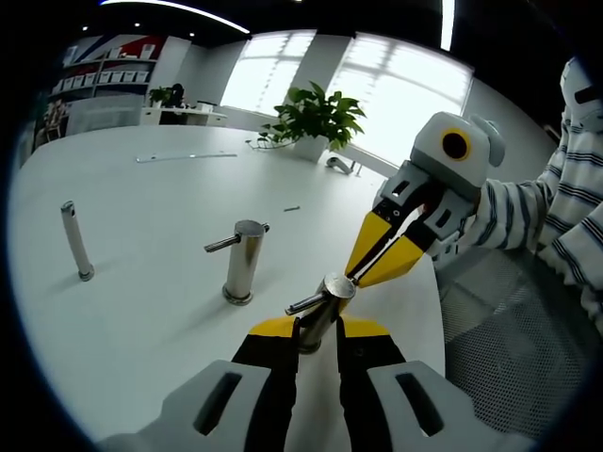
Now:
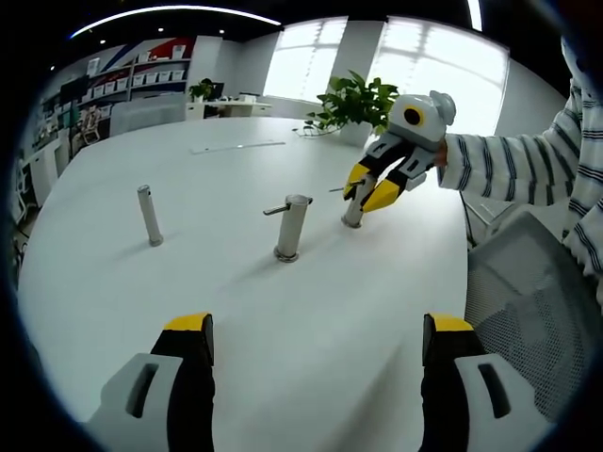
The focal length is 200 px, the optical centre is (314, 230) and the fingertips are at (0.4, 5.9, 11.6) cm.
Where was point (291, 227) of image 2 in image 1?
[243, 262]
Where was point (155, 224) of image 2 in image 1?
[83, 251]
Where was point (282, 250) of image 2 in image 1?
[232, 291]
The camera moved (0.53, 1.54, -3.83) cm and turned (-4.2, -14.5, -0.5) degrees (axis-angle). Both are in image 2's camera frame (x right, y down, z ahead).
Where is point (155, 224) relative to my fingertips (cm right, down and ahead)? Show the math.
In image 1: (83, 251)
Lens distortion: too large to triangulate
Depth ≈ 15.2 cm
Right of the camera ≈ -15.8 cm
Down from the camera ≈ -0.6 cm
Offset = (right, down, depth) - fingertips = (-15.8, -0.6, 15.2) - (0.4, 5.9, 11.6) = (-16.2, -6.5, 3.6) cm
Would the fingertips close on that exact spot? no
